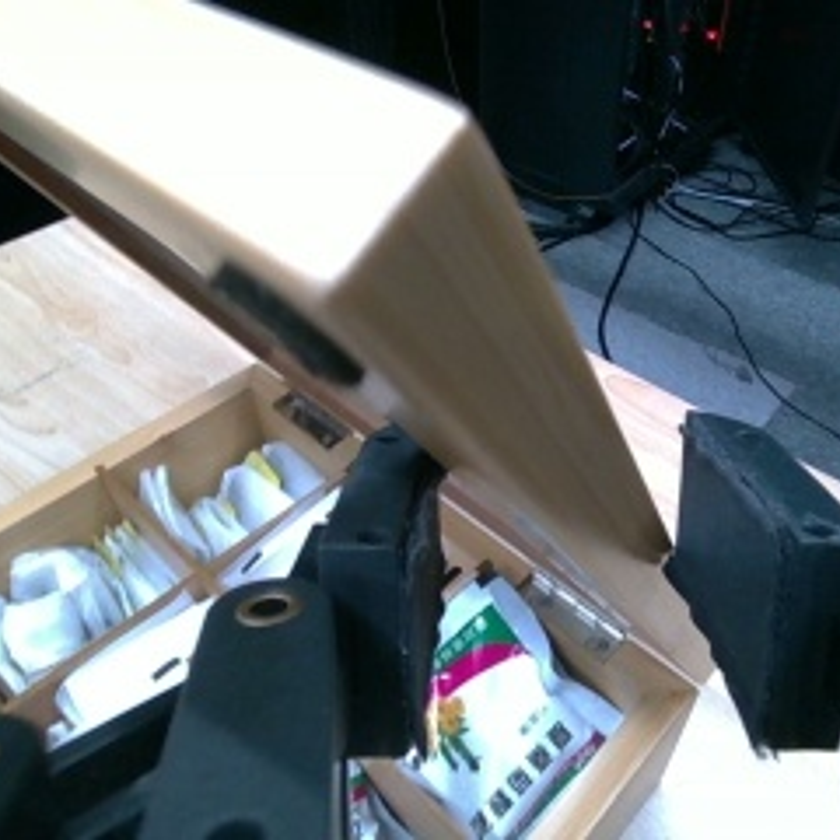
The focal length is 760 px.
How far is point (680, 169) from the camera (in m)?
1.92
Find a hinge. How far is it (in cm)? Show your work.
Position in the image: (565, 610)
Endpoints: (527, 585), (615, 649)
Apparent size = sqrt((615 - 527)^2 + (649 - 585)^2) = 109 px
Actual size ≈ 3.5 cm
Distance from the camera = focal length * actual size / apparent size = 760 * 3.5 / 109 = 24.4 cm
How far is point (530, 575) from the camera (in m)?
0.26
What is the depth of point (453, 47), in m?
1.54
